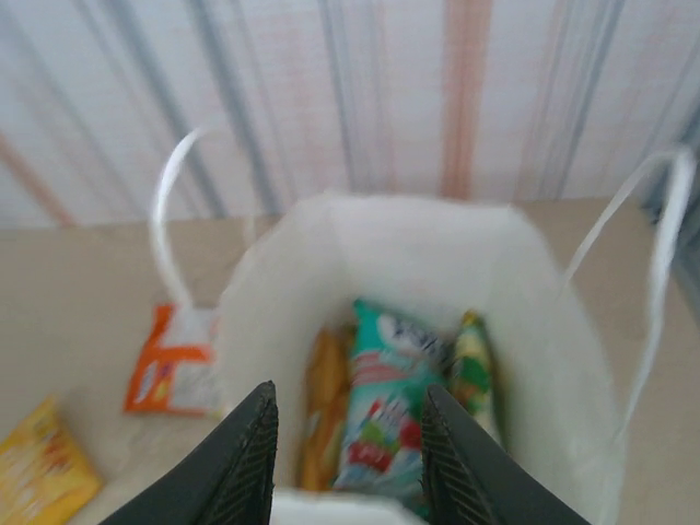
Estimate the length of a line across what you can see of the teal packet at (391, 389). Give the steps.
True size ≈ 13.8 cm
Edge pixels: (374, 493), (404, 317)
Apparent size = √((404 - 374)² + (493 - 317)²) = 179 px
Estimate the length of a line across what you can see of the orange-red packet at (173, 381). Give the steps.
True size ≈ 10.2 cm
Edge pixels: (172, 413), (177, 326)
Apparent size = √((177 - 172)² + (413 - 326)²) = 87 px
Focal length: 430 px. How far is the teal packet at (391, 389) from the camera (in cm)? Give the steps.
Distance = focal length × true size / apparent size = 430 × 13.8 / 179 = 33.2 cm
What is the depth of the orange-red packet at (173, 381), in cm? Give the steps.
Distance = focal length × true size / apparent size = 430 × 10.2 / 87 = 50.4 cm
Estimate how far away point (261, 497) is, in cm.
8.2
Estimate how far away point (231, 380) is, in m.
0.227
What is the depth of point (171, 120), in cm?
53.8
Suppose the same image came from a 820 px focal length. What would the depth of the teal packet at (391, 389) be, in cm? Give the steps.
Distance = focal length × true size / apparent size = 820 × 13.8 / 179 = 63.2 cm
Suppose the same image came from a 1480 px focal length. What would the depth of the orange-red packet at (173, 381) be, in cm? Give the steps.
Distance = focal length × true size / apparent size = 1480 × 10.2 / 87 = 173.5 cm
